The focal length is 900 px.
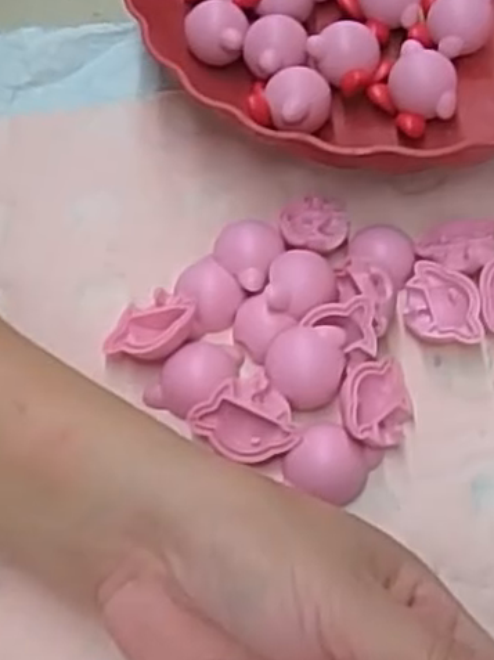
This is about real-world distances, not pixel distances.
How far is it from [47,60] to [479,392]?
0.802 ft

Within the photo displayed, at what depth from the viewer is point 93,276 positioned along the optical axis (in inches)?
14.31

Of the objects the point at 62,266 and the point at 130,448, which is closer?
the point at 130,448

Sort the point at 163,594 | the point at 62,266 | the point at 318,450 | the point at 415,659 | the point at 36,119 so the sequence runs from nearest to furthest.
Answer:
the point at 415,659
the point at 163,594
the point at 318,450
the point at 62,266
the point at 36,119

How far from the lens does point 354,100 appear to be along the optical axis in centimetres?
39.0

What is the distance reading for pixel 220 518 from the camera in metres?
0.252

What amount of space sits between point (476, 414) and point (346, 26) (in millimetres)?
177

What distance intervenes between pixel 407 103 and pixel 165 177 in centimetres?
11.0

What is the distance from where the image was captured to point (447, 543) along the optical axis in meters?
0.313

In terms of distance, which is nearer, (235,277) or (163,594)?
(163,594)

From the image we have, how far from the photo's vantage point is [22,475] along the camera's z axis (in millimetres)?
279

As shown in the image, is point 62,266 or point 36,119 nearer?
point 62,266

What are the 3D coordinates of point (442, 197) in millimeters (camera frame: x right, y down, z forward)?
(83, -56, 374)

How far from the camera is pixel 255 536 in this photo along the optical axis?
250 mm

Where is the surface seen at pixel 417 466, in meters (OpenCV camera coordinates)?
(0.060, 0.047, 0.327)

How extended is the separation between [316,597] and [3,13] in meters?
0.327

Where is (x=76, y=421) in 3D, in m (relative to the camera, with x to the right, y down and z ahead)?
(-0.050, 0.026, 0.277)

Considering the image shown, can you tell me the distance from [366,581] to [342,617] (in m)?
0.011

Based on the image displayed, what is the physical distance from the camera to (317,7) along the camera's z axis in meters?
0.420

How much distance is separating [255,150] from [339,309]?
0.096 metres

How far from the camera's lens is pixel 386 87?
1.256ft

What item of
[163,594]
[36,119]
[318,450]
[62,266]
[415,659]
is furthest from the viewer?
[36,119]

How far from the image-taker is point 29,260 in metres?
0.368
